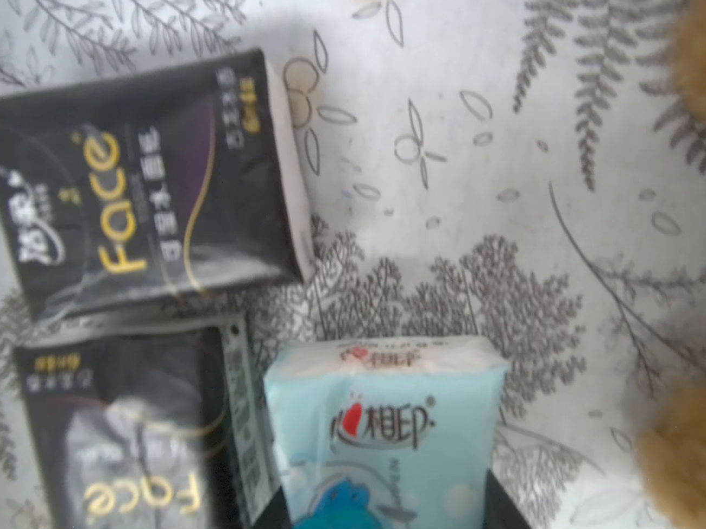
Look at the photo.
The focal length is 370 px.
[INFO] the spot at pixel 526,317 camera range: 3.8in.
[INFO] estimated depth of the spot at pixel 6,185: 3.3in.
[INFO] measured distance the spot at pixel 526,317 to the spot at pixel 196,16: 4.5in.
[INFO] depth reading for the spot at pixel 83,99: 3.2in.
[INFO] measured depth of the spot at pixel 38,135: 3.3in.
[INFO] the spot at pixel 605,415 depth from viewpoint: 3.8in.
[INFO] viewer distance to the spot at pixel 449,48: 3.7in.
